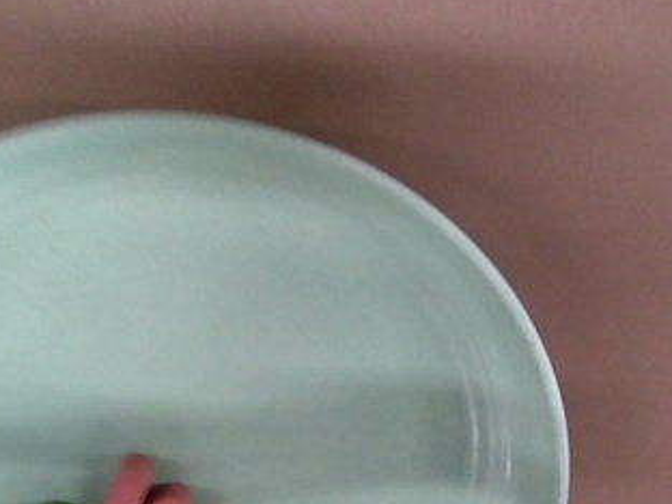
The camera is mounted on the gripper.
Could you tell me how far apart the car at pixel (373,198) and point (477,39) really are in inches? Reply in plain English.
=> I can't see the car here.
